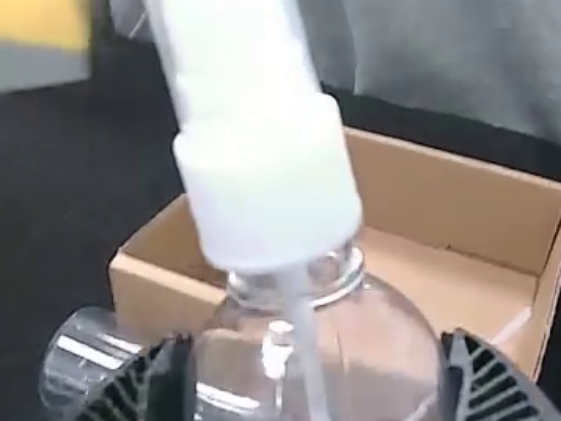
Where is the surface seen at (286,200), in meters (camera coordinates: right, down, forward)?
(0.001, -0.001, 0.087)

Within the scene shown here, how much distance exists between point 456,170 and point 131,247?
173 mm

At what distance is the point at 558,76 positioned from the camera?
444 millimetres

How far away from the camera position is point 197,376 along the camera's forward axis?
111 millimetres

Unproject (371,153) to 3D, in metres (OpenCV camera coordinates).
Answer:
(0.048, -0.030, 0.379)

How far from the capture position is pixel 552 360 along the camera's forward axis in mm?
307

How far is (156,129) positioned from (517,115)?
0.779 feet

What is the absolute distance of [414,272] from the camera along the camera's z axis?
35.3 cm

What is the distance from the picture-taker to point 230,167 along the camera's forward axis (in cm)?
8.5

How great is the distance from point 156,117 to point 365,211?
0.17 metres

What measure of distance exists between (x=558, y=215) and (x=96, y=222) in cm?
23.6

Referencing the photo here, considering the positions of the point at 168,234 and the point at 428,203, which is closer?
the point at 168,234

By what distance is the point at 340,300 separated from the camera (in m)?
0.10

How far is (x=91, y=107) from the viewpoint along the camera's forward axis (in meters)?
0.49

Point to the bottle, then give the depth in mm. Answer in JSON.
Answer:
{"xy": [313, 376], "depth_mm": 100}

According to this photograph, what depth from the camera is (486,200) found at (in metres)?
0.36

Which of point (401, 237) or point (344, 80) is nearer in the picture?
point (401, 237)

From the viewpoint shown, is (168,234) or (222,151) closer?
(222,151)
